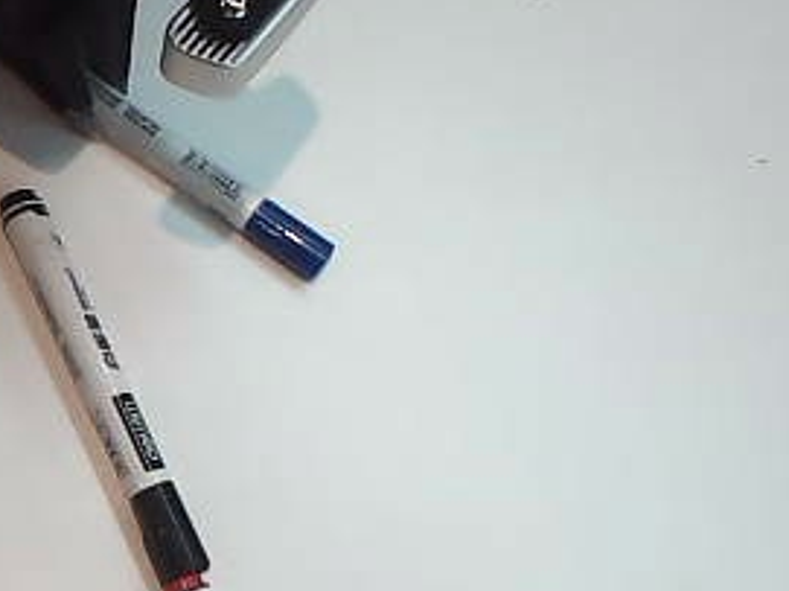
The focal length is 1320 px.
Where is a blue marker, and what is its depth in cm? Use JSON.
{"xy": [126, 123], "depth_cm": 47.0}
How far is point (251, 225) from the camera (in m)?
0.474
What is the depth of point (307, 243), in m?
0.473
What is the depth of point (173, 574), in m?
0.419
